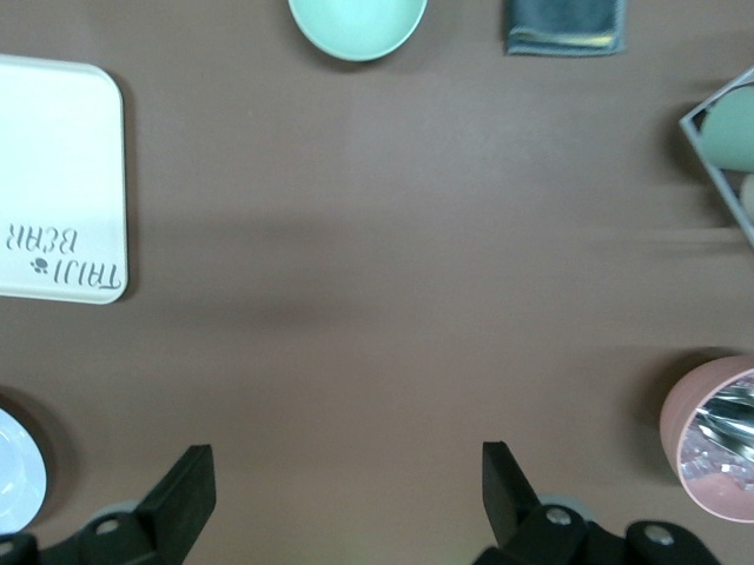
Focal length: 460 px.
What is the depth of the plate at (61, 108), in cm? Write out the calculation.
Real span: about 26.9 cm
Edges: (63, 62), (63, 299)
Apparent span = 299 - 62 = 237 px
Depth = focal length * real span / apparent span = 460 * 26.9 / 237 = 52.2 cm
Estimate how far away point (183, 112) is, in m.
0.50
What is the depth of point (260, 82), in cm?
49.6
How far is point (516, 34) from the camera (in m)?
0.47
